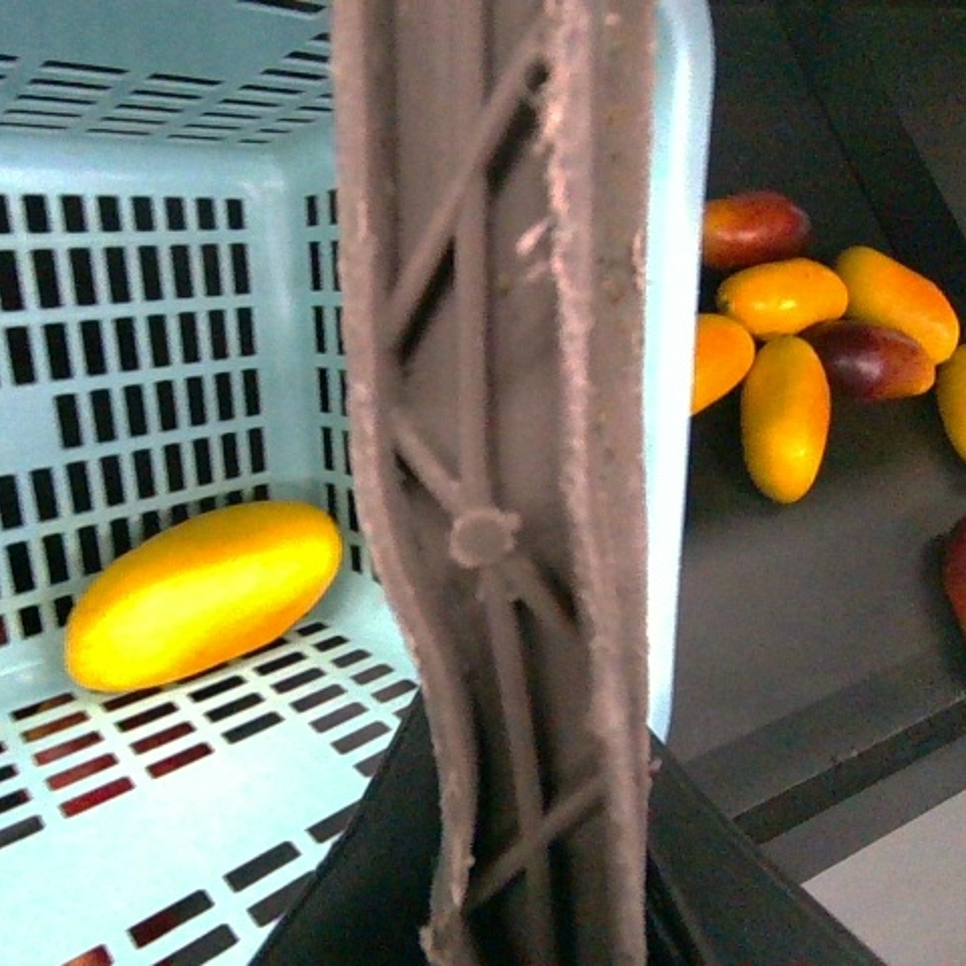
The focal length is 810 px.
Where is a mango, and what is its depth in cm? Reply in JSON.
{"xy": [206, 592], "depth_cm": 30.3}
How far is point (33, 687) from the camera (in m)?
0.310
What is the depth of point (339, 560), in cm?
34.2
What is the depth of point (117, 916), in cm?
22.2
